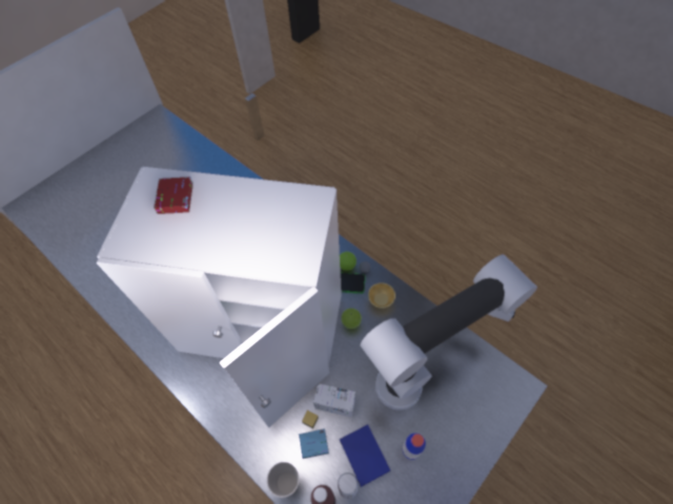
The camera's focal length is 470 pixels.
I want to know how far the box at pixel (x=174, y=195) is from the camera. -> The distance from the camera to the box at pixel (x=174, y=195) is 1.11 m.
camera to the spot at pixel (x=445, y=477) distance pls -> The range from the camera to the spot at pixel (x=445, y=477) is 1.33 m.
What's the z-distance of the cup at pixel (x=283, y=479) from the camera? -> By my estimate, the cup at pixel (x=283, y=479) is 1.33 m from the camera.
Guess how far the spot at pixel (x=467, y=318) is from the lens. -> The camera is separated from the spot at pixel (x=467, y=318) by 1.14 m.
What is the depth value of the spot at pixel (x=352, y=455)? -> The scene depth at the spot at pixel (x=352, y=455) is 1.34 m.
What is the direct line distance between the box at pixel (x=174, y=195) and the cup at pixel (x=283, y=479)? -> The segment joining the box at pixel (x=174, y=195) and the cup at pixel (x=283, y=479) has a length of 0.84 m.
is the spot at pixel (x=594, y=423) closer than 3 m to the camera -> Yep.
